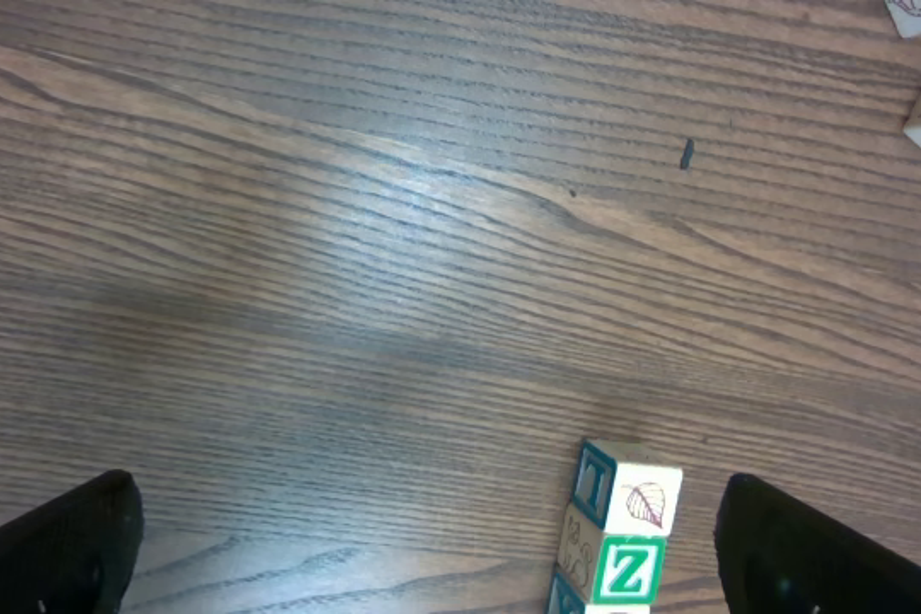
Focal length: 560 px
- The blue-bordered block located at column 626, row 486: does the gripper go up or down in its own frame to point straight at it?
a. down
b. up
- a
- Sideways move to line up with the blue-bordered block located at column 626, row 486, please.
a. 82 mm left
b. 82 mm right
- b
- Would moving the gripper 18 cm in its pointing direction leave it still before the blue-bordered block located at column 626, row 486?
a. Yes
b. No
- b
